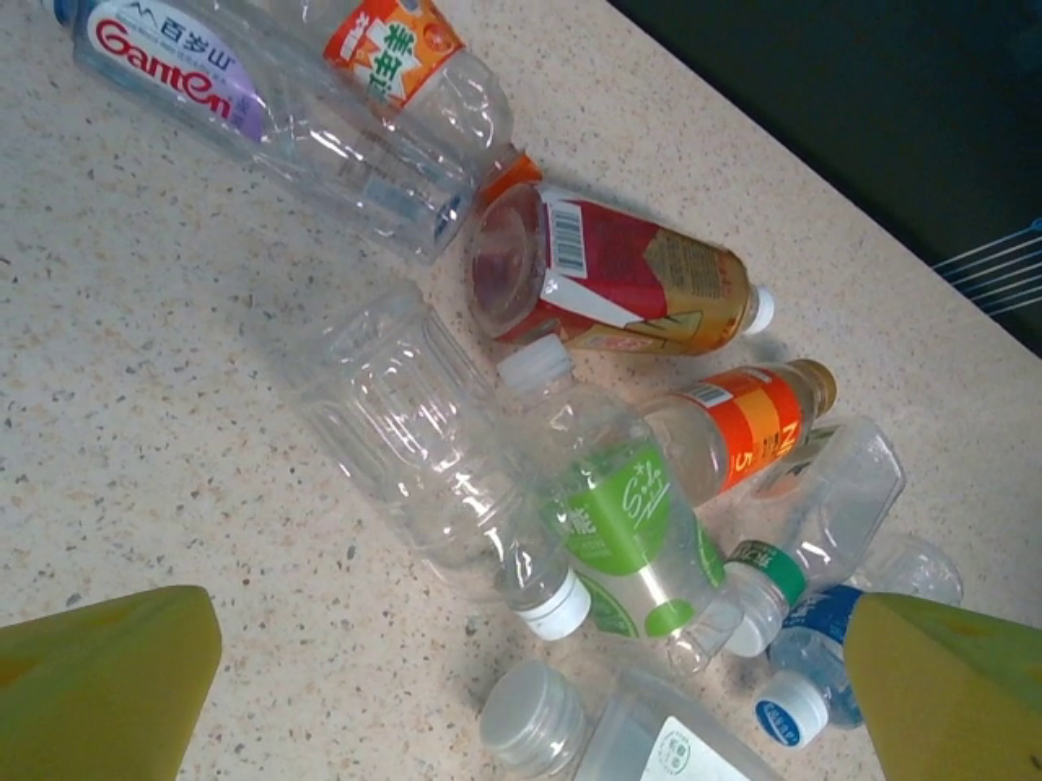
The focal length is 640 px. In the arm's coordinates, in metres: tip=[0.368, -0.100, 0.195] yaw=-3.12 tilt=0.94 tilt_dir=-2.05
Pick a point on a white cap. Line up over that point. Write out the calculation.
White cap: pixel (790, 706)
Where the gripper would land: (268, 602)
Gap right in the picture ≈ 0.246 m
Gap up in the picture ≈ -0.049 m
Picture right, in the arm's axes = (cos(yaw), sin(yaw)) = (cos(-3.12), sin(-3.12)) = (-1.000, -0.022)
Picture up, in the arm's axes = (-sin(yaw), cos(yaw)) = (0.022, -1.000)
Move = gap right · picture right + gap up · picture up = 0.246 · (-1.000, -0.022) + (-0.049) · (0.022, -1.000) = (-0.247, 0.044) m
Goal = tip + move = (0.368, -0.100) + (-0.247, 0.044) = (0.121, -0.056) m
Distance to move = √((-0.247)² + 0.044²) = 0.251 m
Lined up before moving (within 0.02 m)? 0.251 ≥ 0.02, so no
